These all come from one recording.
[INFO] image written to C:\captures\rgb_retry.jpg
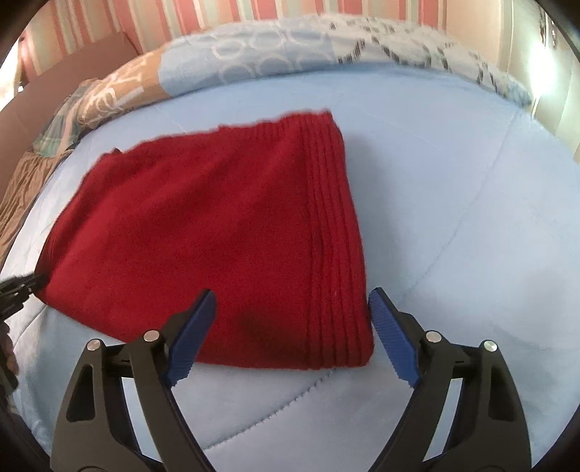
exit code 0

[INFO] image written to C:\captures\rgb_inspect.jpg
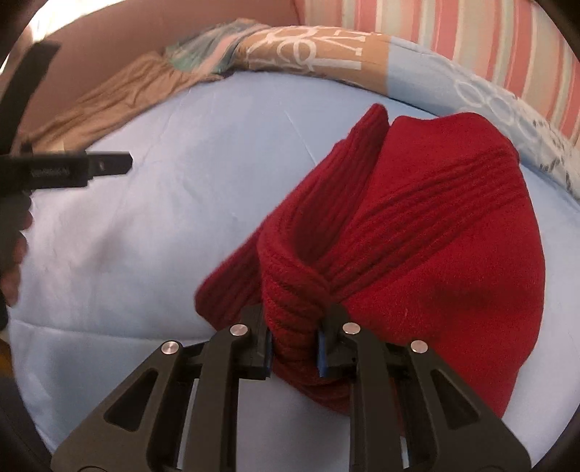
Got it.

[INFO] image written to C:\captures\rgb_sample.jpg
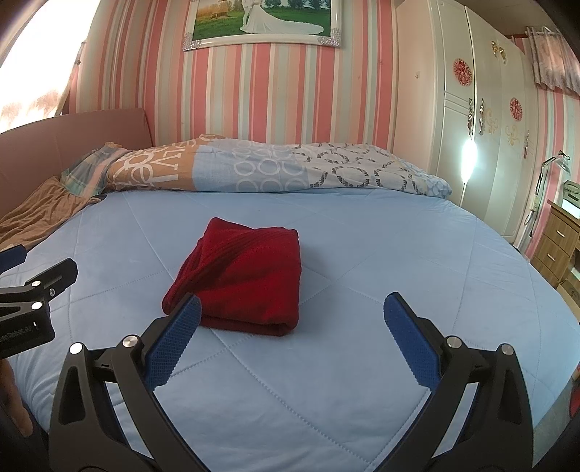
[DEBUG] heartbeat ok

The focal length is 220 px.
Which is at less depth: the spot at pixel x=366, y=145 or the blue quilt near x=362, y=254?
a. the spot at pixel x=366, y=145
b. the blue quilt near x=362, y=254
b.
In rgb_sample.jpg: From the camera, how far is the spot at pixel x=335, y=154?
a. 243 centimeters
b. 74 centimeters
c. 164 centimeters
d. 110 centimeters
d.
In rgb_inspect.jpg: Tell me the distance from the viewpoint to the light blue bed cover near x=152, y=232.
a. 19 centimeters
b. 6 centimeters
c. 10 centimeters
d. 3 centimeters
a.
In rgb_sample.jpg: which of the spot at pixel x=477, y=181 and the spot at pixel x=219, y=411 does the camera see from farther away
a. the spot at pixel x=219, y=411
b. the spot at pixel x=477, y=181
b.
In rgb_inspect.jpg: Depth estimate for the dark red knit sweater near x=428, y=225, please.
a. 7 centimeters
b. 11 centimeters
b.
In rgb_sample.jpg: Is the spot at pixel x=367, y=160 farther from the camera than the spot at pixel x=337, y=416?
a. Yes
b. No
a.
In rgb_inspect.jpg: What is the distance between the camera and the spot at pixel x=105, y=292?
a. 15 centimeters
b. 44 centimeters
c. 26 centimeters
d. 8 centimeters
a.
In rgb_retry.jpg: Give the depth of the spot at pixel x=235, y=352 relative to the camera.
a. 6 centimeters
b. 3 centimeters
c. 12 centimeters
c.
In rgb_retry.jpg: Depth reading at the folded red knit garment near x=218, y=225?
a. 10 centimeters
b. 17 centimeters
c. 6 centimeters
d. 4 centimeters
b.
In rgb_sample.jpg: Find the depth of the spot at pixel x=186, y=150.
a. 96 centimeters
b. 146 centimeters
a.
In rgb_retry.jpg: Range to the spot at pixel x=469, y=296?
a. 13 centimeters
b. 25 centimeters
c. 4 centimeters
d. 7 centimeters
a.
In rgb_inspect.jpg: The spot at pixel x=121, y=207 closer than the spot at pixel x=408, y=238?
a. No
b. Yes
a.
